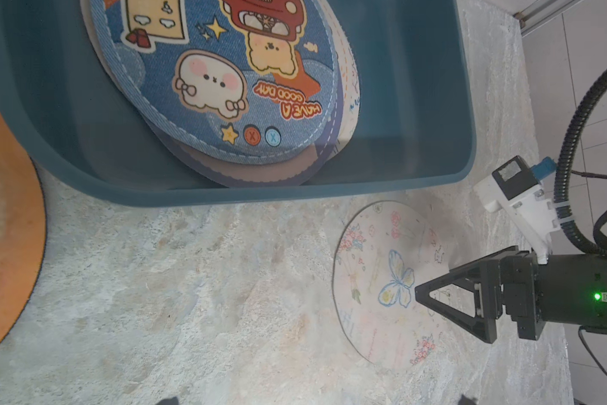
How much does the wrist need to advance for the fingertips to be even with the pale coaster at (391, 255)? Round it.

about 21 cm

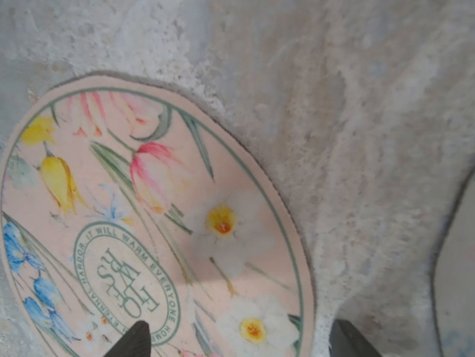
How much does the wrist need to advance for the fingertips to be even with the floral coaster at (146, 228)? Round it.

about 3 cm

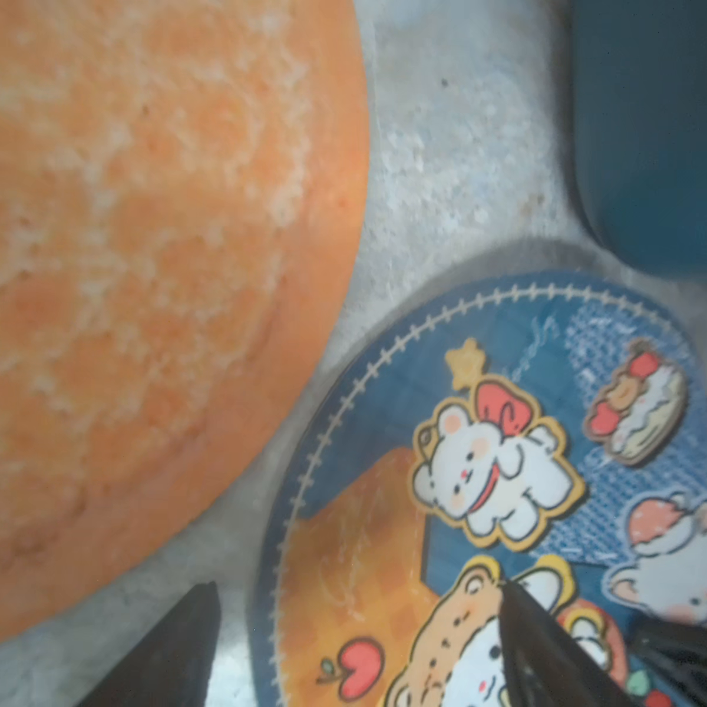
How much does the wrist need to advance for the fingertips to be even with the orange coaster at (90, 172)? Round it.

about 2 cm

